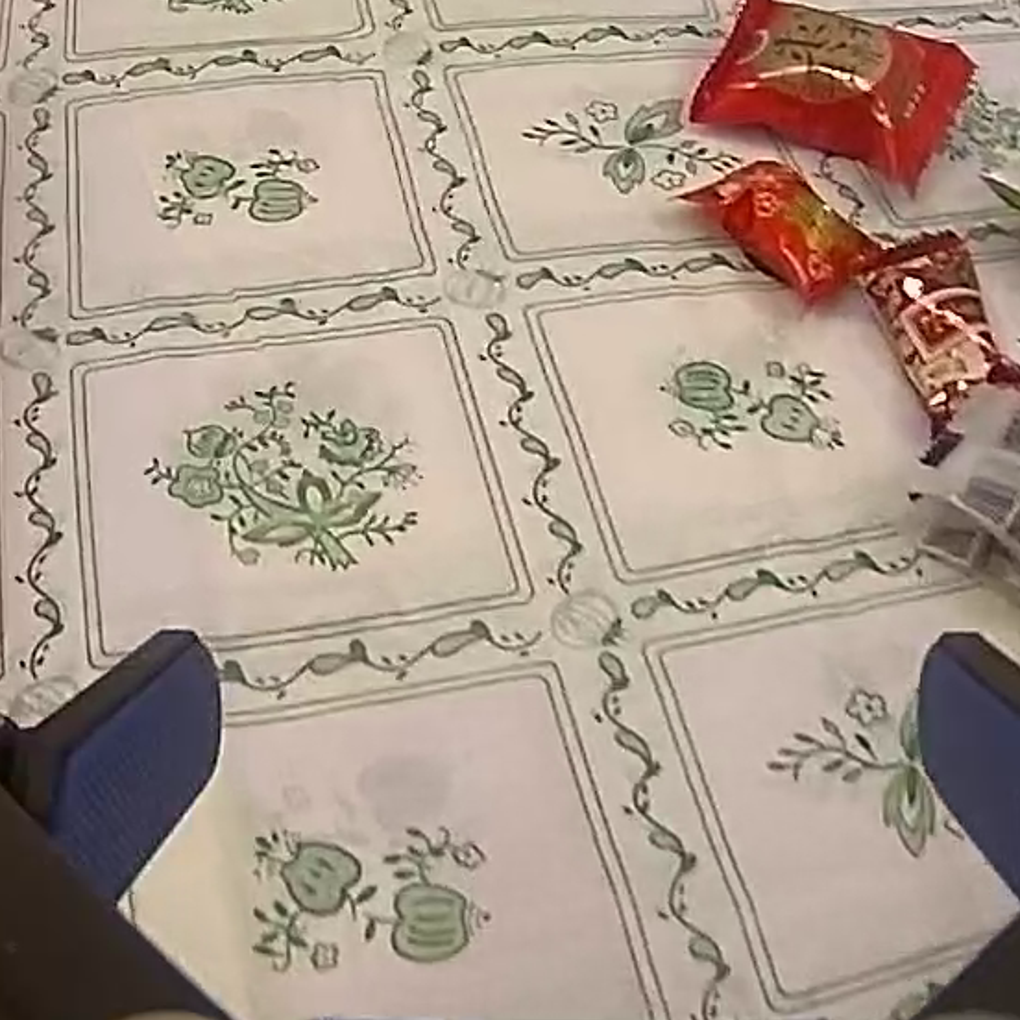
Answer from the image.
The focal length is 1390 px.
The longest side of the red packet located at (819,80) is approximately 6 centimetres.
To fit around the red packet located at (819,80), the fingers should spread 4 centimetres.
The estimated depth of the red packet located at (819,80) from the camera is 35 centimetres.
